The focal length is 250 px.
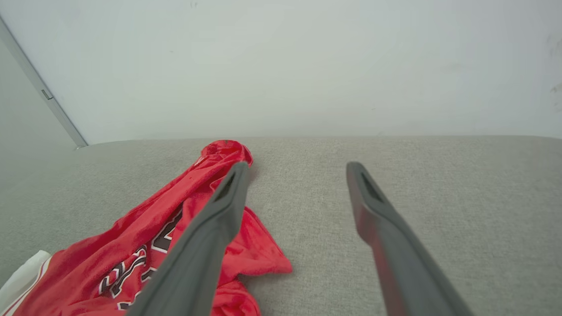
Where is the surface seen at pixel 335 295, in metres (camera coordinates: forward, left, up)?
(0.210, -0.048, -0.120)

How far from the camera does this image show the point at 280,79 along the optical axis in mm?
589

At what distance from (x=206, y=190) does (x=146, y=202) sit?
9.4cm

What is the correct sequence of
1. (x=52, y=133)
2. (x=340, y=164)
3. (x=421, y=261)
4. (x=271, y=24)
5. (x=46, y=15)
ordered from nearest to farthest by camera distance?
1. (x=421, y=261)
2. (x=340, y=164)
3. (x=271, y=24)
4. (x=46, y=15)
5. (x=52, y=133)

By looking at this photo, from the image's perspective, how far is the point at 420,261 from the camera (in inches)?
2.53

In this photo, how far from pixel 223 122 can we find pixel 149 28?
0.960 feet

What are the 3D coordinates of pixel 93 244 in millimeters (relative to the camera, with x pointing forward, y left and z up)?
(275, 208, -96)

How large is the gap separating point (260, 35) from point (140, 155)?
14.43 inches

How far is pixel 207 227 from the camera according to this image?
0.077 metres

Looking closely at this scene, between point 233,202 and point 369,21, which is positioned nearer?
point 233,202

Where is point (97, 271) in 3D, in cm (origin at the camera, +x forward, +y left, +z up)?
(25.0, 18.5, -11.5)

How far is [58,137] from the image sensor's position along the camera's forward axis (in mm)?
888

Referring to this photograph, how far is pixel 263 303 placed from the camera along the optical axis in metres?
0.218

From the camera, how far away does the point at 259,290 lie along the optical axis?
22.7 centimetres

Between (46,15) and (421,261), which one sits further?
(46,15)

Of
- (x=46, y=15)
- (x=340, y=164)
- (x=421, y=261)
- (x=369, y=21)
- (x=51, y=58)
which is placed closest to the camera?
(x=421, y=261)

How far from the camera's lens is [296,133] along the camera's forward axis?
660mm

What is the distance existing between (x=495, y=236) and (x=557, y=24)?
1.508 ft

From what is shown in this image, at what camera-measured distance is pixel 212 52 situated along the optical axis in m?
0.601

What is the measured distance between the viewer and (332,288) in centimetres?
21.5

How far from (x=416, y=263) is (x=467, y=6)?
0.556 meters

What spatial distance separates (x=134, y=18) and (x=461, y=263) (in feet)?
2.617

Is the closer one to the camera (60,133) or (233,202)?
(233,202)
